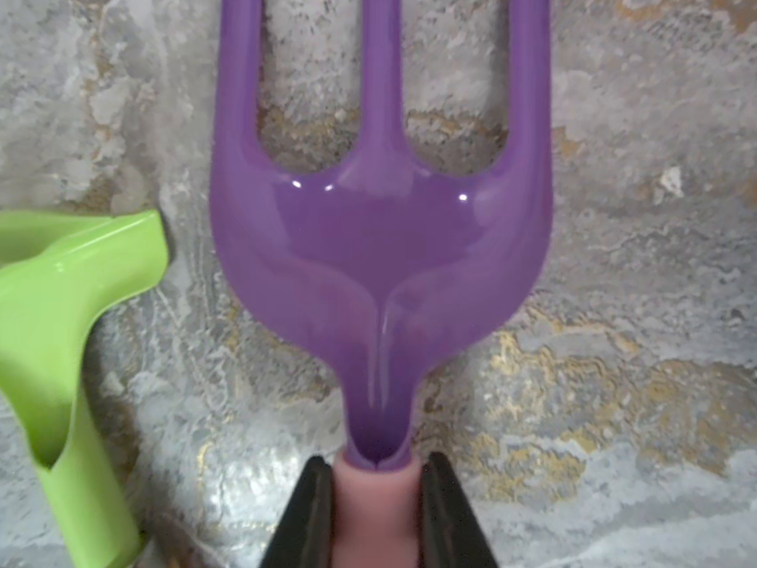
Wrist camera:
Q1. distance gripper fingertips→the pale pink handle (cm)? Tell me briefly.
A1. The pale pink handle is located 1.8 centimeters from the end effector's fingertips.

